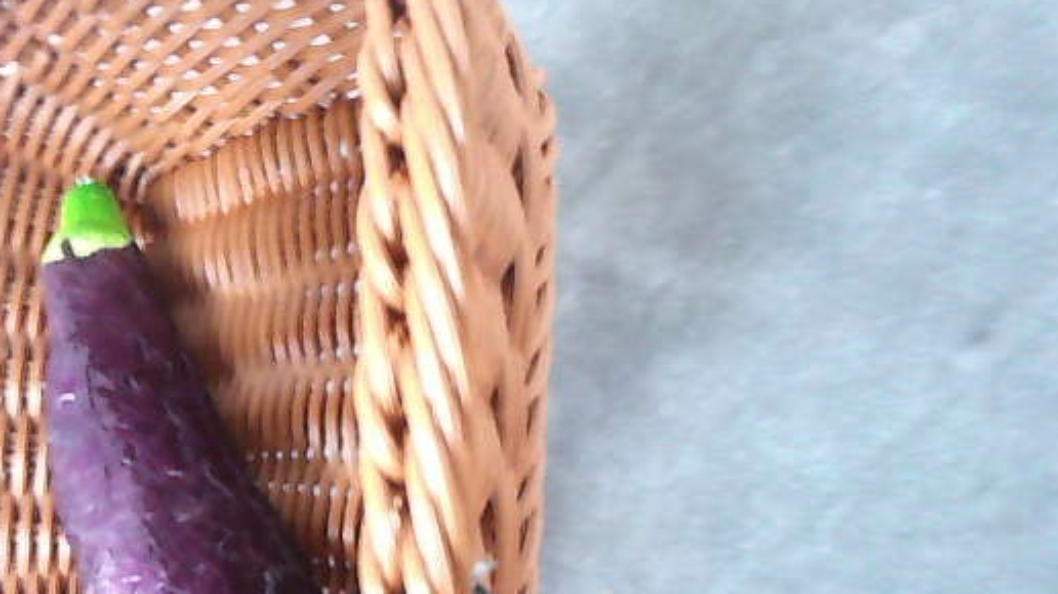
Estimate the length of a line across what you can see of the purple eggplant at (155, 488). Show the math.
Physical span: about 4.2 cm
Endpoints: (65, 537), (235, 446)
Span in pixels = sqrt((235 - 65)^2 + (537 - 446)^2) = 193 px
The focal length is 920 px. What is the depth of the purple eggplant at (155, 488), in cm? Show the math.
Depth = focal length * physical span / span in pixels = 920 * 4.2 / 193 = 20.0 cm
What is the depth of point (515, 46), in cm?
15.3
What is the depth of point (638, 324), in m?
0.271
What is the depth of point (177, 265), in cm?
25.6
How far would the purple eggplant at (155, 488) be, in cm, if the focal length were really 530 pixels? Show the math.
Depth = focal length * physical span / span in pixels = 530 * 4.2 / 193 = 11.5 cm
